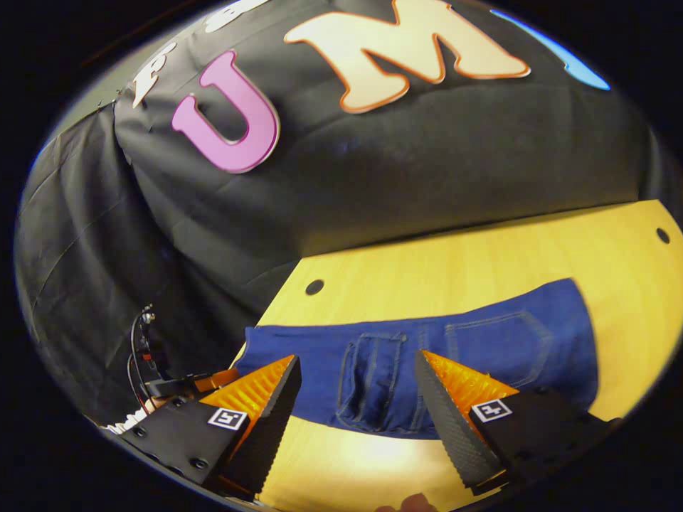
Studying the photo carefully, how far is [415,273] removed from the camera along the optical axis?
43.8cm

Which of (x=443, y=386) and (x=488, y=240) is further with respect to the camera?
(x=488, y=240)

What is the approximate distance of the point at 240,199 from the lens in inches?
19.68

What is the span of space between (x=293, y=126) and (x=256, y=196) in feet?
0.67

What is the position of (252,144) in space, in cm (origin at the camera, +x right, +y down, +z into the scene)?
(-17.9, -25.0, 37.6)

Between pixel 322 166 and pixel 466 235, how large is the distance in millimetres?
337

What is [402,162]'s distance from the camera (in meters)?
0.35

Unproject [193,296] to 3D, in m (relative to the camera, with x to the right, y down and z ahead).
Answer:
(-0.629, 0.185, 0.797)

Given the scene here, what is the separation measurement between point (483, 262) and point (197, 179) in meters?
0.69

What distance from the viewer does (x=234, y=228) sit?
22.53 inches

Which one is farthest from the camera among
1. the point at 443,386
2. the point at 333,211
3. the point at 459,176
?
the point at 333,211

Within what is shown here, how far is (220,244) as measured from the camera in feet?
2.06

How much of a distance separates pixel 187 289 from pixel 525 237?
3.653 ft

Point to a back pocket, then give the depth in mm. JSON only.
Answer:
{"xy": [497, 341], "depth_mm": 209}

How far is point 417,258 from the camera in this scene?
46.4 centimetres

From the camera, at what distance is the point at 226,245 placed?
2.056ft

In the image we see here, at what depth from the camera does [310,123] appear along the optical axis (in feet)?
1.11

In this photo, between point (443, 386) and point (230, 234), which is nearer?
point (443, 386)
